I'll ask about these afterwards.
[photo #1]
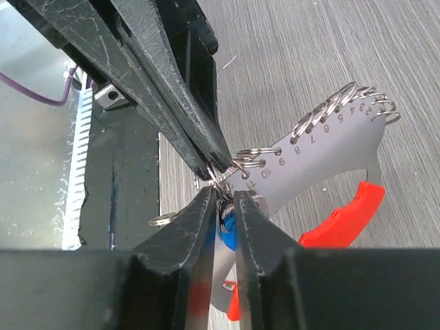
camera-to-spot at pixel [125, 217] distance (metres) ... 0.38
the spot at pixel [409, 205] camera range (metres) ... 0.28
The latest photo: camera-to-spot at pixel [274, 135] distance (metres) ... 0.35
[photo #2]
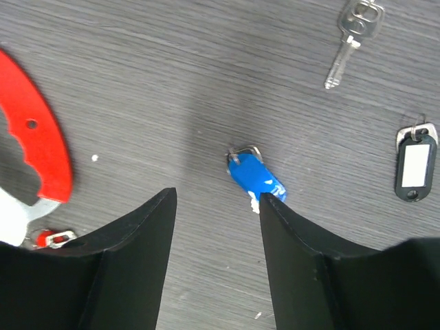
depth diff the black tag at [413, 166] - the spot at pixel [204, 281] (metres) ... -0.05
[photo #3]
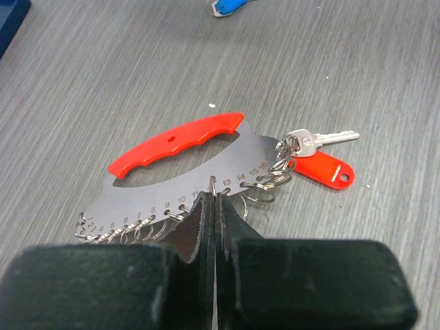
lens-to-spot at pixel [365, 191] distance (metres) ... 0.18
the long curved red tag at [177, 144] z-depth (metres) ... 0.21
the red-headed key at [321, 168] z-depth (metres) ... 0.18
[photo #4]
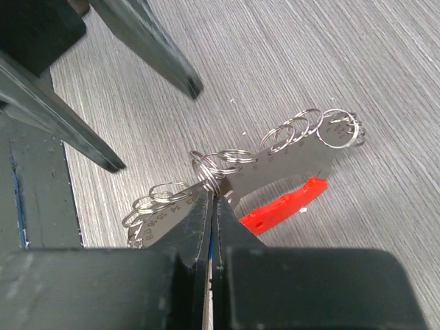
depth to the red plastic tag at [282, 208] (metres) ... 0.20
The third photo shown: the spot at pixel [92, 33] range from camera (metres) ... 0.29
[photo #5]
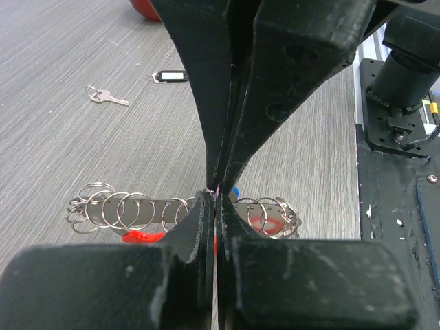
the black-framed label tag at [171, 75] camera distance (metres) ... 0.38
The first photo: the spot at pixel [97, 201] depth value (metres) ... 0.40
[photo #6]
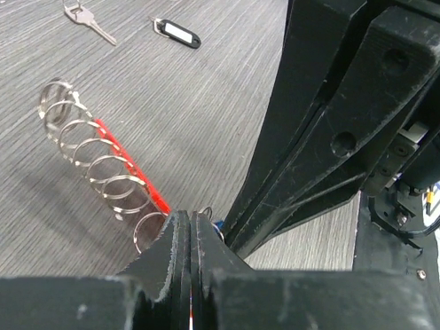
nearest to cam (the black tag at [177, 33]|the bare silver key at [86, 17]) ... bare silver key
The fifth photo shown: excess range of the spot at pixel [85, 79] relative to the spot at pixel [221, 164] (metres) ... 0.24
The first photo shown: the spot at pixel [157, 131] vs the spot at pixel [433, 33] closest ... spot at pixel [433, 33]
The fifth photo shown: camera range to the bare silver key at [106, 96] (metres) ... 0.35
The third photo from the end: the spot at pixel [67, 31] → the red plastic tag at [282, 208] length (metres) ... 0.17
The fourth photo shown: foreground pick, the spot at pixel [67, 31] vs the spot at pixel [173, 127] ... spot at pixel [67, 31]
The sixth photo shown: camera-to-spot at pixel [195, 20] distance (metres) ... 0.40
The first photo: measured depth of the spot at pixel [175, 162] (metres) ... 0.38
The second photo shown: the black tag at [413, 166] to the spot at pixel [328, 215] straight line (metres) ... 0.06
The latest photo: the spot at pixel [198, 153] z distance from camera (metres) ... 0.29
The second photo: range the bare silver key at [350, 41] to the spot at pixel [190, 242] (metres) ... 0.18
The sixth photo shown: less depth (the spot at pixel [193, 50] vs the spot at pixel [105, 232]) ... spot at pixel [105, 232]
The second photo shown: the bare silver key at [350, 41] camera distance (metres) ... 0.16
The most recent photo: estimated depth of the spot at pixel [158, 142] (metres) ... 0.27
